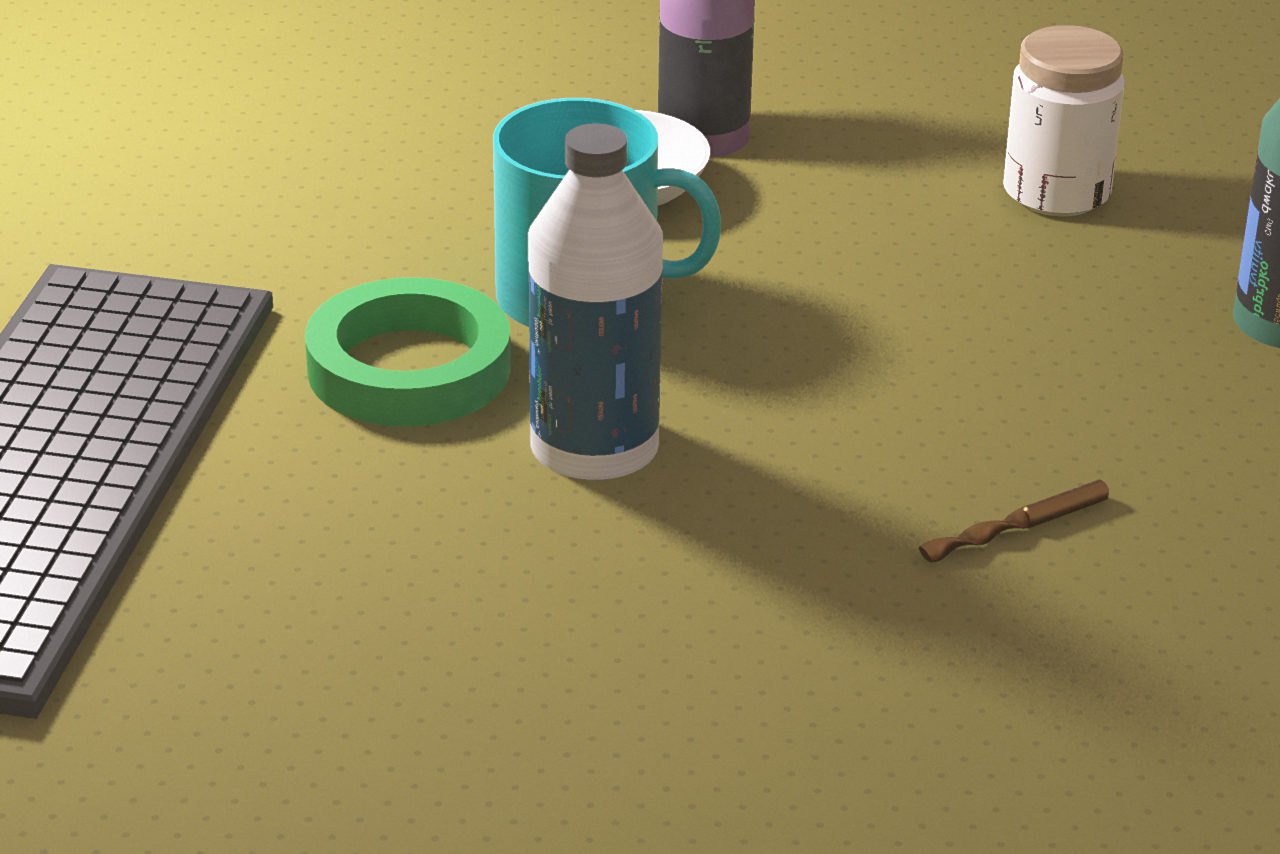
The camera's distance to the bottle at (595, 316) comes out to 145cm.
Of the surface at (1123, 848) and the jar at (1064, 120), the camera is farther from the jar at (1064, 120).
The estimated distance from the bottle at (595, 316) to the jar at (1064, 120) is 38cm.
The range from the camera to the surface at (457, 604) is 142cm.
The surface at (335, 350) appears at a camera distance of 155cm.
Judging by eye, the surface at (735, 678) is 137cm from the camera.
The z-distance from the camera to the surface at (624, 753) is 133cm.
